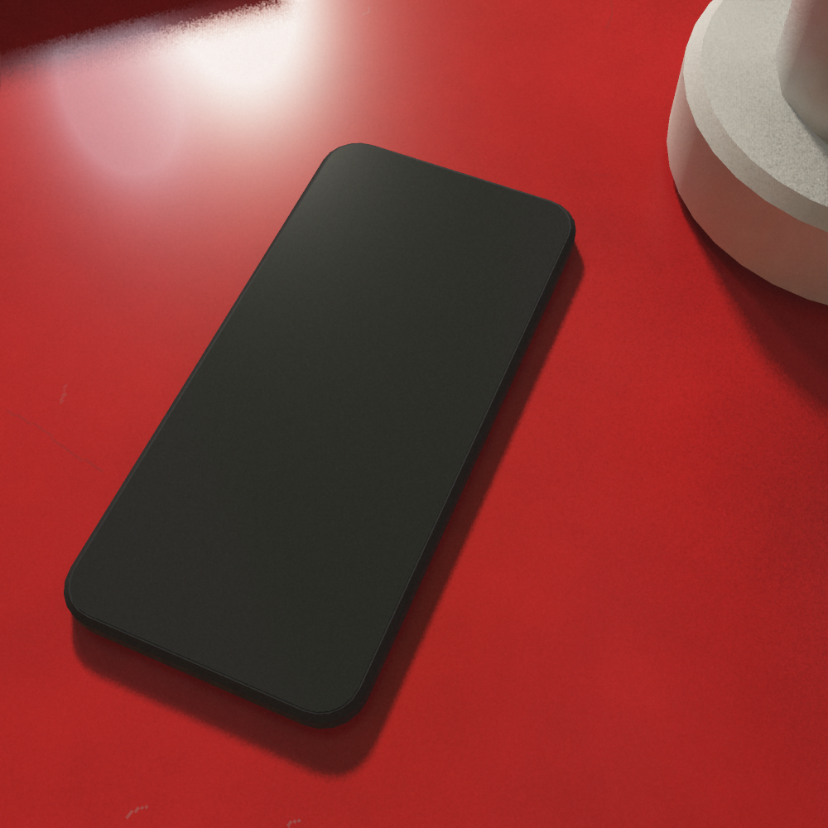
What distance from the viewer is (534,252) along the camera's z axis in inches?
12.37

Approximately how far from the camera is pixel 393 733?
25.7 centimetres

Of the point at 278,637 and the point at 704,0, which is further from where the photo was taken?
the point at 704,0

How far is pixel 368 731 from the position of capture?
10.14 inches

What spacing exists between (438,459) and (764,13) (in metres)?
0.160

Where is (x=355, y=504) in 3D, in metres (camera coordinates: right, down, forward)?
(-0.014, 0.022, 0.277)

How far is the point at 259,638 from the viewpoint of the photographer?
26.0 centimetres

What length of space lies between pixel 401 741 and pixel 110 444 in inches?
4.26

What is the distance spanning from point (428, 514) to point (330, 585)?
29mm

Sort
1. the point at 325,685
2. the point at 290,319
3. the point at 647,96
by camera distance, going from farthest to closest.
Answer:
the point at 647,96
the point at 290,319
the point at 325,685

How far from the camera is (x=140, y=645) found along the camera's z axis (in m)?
0.261

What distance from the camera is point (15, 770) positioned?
0.255 m

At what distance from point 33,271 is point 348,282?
0.092 meters

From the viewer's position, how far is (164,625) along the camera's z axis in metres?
0.263

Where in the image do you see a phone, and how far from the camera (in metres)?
[325,435], 0.287 metres

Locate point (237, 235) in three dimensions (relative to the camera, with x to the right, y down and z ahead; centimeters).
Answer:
(-5.1, -5.2, 33.0)

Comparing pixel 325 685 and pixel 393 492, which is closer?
pixel 325 685

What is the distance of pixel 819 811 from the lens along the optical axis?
247 millimetres
